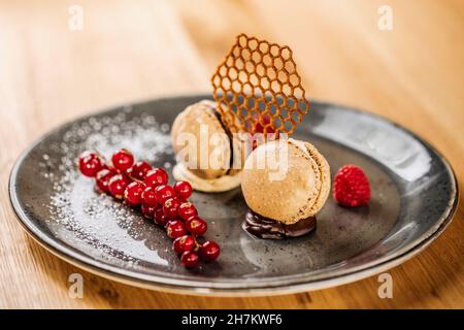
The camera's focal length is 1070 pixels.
depth of the red raspberry at <351, 187>
Answer in inches. Number only.
21.5
How far from the camera would you say the grey ceramic plate is in inches? Number only.
19.8
Tell me how far into the scene the beige macaron shell at <292, 185> sits, measured from the camera. Answer in inches. Number only.
20.5
Check the length of the grey ceramic plate. Answer in inches. Number only.
8.7
Would the beige macaron shell at <292, 185> make it through a 3 inches-wide passage? Reply YES or NO.
YES.
What does the macaron at <205, 150> measure across in inches? Number only.
1.9
